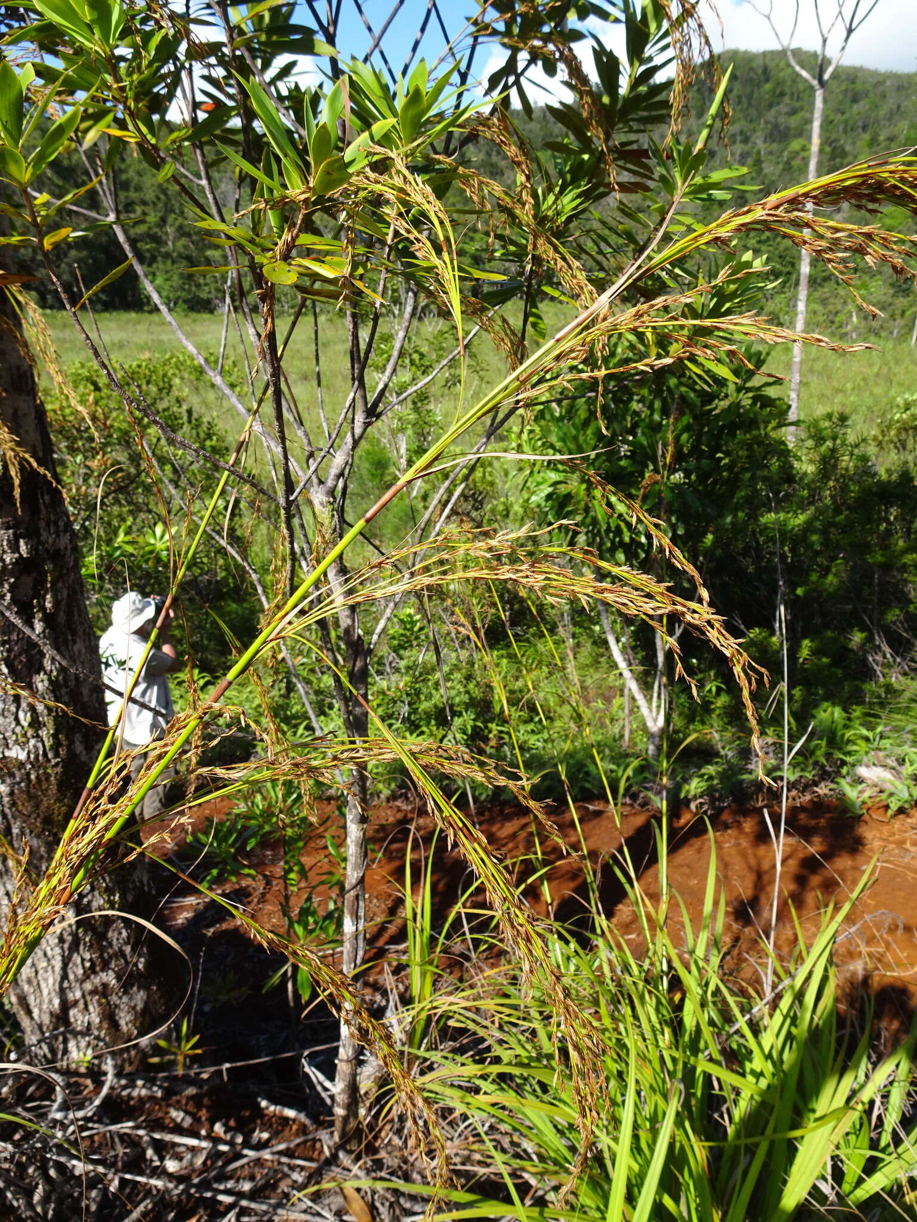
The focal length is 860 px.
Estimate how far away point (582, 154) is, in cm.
245.2
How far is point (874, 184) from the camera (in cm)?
146.6
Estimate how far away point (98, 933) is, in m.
2.844
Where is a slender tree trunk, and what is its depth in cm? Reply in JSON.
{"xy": [353, 880], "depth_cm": 260.4}
